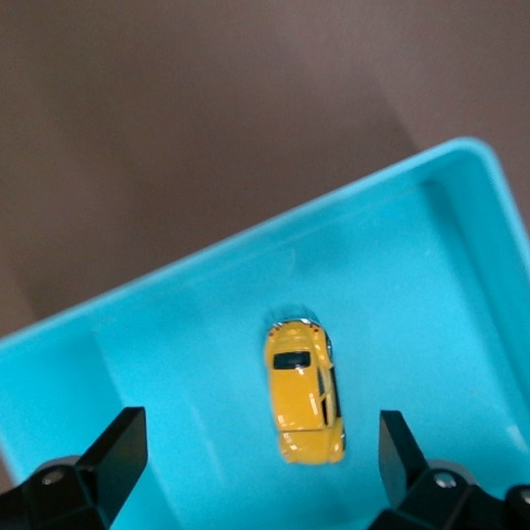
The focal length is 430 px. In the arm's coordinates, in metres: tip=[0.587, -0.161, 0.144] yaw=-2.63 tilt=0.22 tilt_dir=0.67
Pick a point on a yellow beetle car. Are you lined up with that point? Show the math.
Yellow beetle car: pixel (297, 350)
Where the gripper would land: (319, 324)
Offset right in the image ≈ -0.012 m
Offset up in the image ≈ -0.014 m
Image right, in the arm's axes = (cos(yaw), sin(yaw)) = (cos(-2.63), sin(-2.63)) = (-0.872, -0.490)
Image up, in the arm's axes = (-sin(yaw), cos(yaw)) = (0.490, -0.872)
Move = offset right · image right + offset up · image up = -0.012 · (-0.872, -0.490) + (-0.014) · (0.490, -0.872) = (0.004, 0.018) m
Goal = tip + move = (0.587, -0.161) + (0.004, 0.018) = (0.591, -0.143) m
Distance to move = √(0.004² + 0.018²) = 0.018 m
Lined up (within 0.02 m)? 0.018 < 0.02, so yes
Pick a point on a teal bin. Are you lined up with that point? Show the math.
Teal bin: pixel (410, 262)
Where the gripper would land: (319, 324)
Offset right in the image ≈ 0.060 m
Offset up in the image ≈ 0.042 m
Image right, in the arm's axes = (cos(yaw), sin(yaw)) = (cos(-2.63), sin(-2.63)) = (-0.872, -0.490)
Image up, in the arm's axes = (-sin(yaw), cos(yaw)) = (0.490, -0.872)
Move = offset right · image right + offset up · image up = 0.060 · (-0.872, -0.490) + 0.042 · (0.490, -0.872) = (-0.032, -0.066) m
Goal = tip + move = (0.587, -0.161) + (-0.032, -0.066) = (0.555, -0.227) m
Distance to move = √((-0.032)² + (-0.066)²) = 0.073 m
Lined up (within 0.02 m)? 0.073 ≥ 0.02, so no
